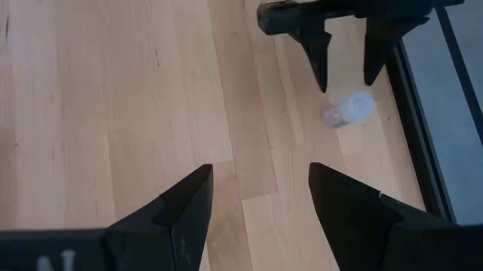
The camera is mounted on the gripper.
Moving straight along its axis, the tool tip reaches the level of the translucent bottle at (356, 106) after 0.180 m.
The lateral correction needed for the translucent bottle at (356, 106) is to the right.
